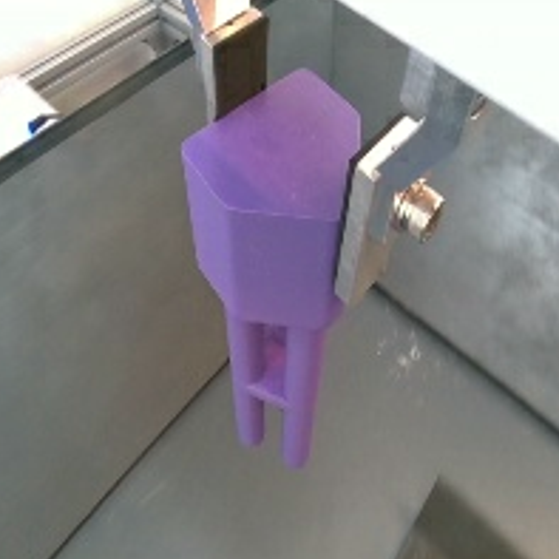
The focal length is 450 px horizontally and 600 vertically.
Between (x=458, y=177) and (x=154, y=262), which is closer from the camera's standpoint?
(x=154, y=262)

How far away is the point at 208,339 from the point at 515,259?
0.30m

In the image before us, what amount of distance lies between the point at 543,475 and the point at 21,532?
0.45m

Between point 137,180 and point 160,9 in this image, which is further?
point 160,9

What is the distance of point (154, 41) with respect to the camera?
0.90 m

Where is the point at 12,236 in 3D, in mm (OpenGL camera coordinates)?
(-211, 25, -342)

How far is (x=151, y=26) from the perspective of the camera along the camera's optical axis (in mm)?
893

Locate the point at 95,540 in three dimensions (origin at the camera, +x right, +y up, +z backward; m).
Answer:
(-0.156, -0.166, -0.363)

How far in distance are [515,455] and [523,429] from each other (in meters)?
0.02

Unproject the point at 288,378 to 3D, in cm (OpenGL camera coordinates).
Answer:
(0.4, -3.4, -20.3)

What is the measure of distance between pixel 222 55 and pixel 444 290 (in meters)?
0.38

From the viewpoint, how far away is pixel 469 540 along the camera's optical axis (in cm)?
34.7

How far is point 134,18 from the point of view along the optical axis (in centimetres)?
85.5

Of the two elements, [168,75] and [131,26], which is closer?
[168,75]

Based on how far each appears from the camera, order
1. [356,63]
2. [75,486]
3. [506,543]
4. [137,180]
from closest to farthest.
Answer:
1. [506,543]
2. [75,486]
3. [137,180]
4. [356,63]

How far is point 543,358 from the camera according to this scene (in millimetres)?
420

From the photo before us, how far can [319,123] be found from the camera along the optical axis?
0.15 meters

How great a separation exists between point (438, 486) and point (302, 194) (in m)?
0.29

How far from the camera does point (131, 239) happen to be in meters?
0.40

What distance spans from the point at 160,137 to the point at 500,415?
38.0 centimetres

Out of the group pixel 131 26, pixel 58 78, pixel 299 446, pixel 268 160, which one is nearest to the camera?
pixel 268 160

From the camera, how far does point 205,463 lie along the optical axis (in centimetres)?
40.0

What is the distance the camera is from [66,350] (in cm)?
36.2
